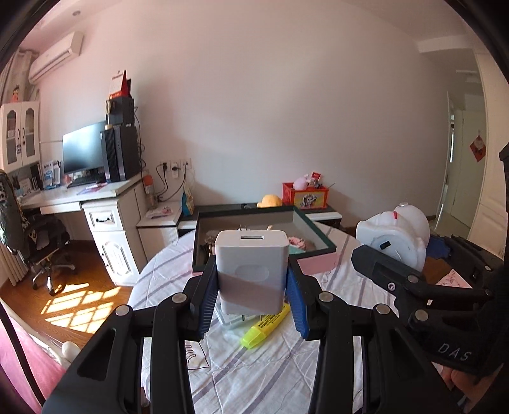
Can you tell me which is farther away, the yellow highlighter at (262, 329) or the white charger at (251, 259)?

the yellow highlighter

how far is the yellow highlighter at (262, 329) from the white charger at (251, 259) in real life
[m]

0.205 meters

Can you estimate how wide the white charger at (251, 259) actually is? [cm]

3.7 centimeters

